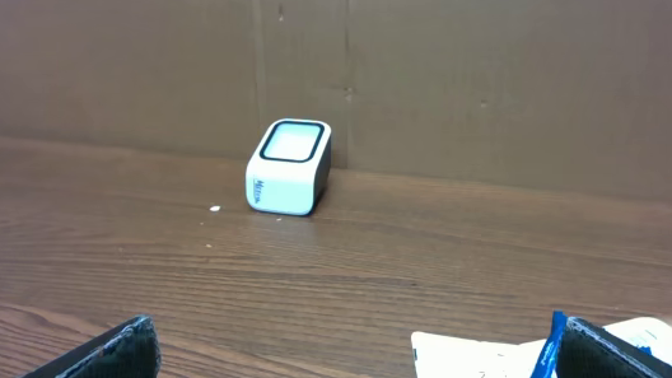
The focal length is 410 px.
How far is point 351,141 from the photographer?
640mm

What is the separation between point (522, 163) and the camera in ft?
1.899

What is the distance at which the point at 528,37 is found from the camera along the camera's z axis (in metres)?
0.514

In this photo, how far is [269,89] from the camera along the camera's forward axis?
25.40 inches

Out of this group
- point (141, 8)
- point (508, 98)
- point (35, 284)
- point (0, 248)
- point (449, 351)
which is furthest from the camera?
point (141, 8)

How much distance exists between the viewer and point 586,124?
0.534 meters

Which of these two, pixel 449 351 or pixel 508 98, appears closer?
pixel 449 351

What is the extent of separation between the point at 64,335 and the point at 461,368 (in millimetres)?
316

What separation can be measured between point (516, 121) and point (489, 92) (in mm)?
55

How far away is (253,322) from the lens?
1.168 ft

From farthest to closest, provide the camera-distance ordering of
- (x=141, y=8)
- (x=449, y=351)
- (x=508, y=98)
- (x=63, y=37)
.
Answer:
(x=63, y=37) → (x=141, y=8) → (x=508, y=98) → (x=449, y=351)

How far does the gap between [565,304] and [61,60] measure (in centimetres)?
84.4

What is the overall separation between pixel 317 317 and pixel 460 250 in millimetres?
182

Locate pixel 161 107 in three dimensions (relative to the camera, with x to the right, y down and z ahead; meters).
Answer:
(-0.297, -0.139, 0.715)

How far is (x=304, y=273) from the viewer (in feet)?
1.373

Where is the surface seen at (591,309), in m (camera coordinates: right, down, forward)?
(0.230, 0.109, 0.358)

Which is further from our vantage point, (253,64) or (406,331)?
(253,64)

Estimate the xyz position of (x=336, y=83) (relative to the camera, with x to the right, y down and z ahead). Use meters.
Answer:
(0.002, -0.156, 0.611)

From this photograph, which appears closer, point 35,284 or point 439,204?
point 35,284

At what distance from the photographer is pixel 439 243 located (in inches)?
18.23

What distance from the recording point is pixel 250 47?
2.057ft

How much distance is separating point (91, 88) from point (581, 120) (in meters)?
0.789

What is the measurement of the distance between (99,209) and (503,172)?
1.822ft
